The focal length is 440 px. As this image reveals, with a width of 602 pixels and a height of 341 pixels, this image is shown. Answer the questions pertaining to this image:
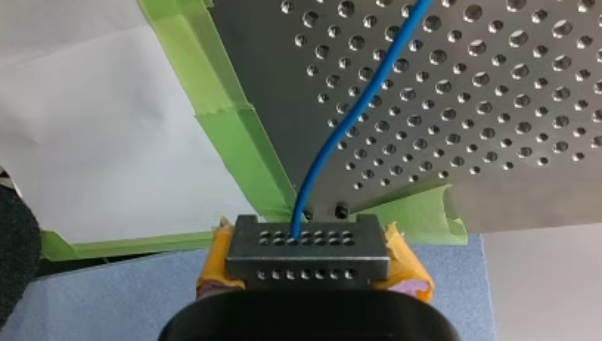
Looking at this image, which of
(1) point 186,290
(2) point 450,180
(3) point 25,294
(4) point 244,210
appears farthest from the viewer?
(3) point 25,294

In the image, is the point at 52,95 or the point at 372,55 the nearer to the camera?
the point at 372,55

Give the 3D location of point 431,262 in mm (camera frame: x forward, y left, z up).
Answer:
(438, -129, -90)

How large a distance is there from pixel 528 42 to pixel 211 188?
247mm

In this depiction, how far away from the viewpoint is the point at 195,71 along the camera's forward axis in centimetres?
28.5

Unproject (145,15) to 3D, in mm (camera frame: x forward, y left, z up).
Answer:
(264, 92, 91)

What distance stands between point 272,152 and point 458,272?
238mm

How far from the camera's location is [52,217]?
17.79 inches

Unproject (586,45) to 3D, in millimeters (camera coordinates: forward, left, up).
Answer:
(232, -147, 65)

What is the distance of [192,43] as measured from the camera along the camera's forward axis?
27.1cm

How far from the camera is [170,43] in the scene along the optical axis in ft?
0.90

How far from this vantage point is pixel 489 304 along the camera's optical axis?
1.480 ft

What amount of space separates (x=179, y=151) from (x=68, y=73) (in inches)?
3.59

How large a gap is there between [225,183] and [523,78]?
224 millimetres

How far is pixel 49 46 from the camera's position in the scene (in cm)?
29.8

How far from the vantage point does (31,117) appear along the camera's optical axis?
1.165 feet

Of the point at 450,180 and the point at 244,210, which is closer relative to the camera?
the point at 450,180

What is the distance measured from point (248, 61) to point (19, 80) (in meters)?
0.18

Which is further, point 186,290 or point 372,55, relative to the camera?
point 186,290

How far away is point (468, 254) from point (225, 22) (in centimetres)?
31.2

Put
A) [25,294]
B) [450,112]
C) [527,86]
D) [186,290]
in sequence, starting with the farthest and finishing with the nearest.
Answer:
[25,294] > [186,290] > [450,112] > [527,86]

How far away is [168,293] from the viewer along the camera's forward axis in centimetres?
47.5

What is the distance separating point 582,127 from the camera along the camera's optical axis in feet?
0.87
